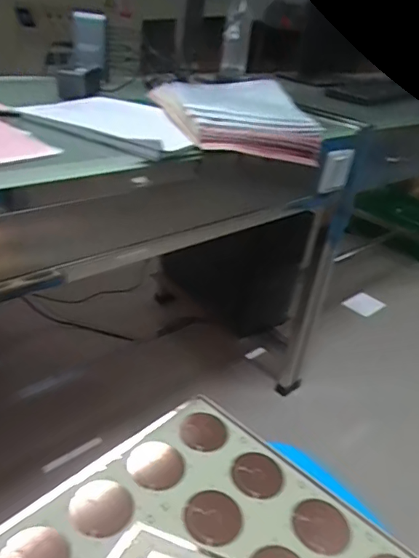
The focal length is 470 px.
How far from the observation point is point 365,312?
2.034 meters

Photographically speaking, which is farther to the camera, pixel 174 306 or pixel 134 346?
pixel 174 306

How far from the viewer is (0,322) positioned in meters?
1.219

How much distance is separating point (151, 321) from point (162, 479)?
104.5 cm

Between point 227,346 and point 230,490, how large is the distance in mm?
766

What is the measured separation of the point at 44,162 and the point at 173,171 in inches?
7.22

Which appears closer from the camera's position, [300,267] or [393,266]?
[300,267]

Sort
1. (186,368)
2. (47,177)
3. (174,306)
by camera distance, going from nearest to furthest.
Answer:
(47,177), (186,368), (174,306)

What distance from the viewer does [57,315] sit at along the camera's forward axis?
4.459ft

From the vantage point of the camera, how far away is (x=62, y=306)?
135.2cm

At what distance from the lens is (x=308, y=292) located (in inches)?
46.50

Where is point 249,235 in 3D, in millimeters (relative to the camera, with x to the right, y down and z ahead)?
(99, -110, 1188)

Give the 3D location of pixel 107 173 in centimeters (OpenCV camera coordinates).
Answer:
(-13.2, -13.7, 61.5)

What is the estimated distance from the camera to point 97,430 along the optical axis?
3.797 ft

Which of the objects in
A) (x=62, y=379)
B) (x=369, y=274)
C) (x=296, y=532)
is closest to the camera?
(x=296, y=532)

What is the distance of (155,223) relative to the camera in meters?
0.762

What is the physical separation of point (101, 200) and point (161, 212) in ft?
0.410

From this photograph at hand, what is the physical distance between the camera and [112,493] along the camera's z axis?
49.7 centimetres

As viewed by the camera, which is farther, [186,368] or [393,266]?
[393,266]

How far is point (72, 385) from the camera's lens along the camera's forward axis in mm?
1114

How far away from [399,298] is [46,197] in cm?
173.3

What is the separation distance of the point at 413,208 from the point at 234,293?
132.4 centimetres

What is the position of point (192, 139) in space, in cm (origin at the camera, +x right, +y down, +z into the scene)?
(-2.5, -20.3, 69.4)
